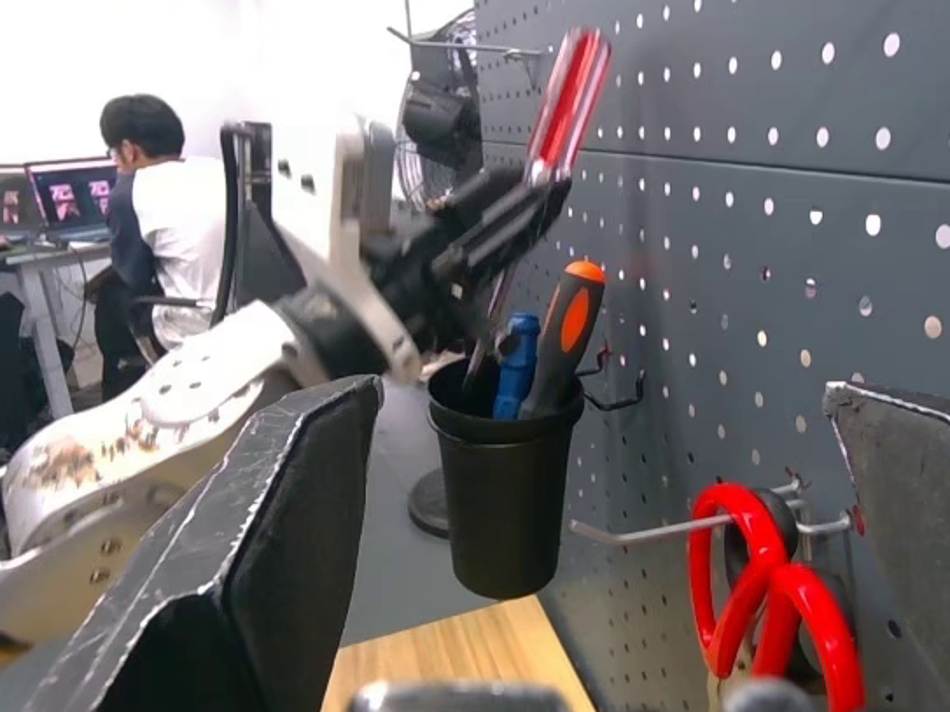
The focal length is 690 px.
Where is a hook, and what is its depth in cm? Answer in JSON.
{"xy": [639, 383], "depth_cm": 35.7}
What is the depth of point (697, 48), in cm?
27.1
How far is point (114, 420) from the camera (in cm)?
23.5
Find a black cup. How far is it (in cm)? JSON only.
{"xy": [502, 466], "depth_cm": 35.0}
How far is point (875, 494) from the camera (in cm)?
9.4
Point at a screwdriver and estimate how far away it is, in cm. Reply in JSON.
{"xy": [572, 312], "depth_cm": 34.5}
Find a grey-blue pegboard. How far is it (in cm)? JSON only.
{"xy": [791, 247], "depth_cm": 23.5}
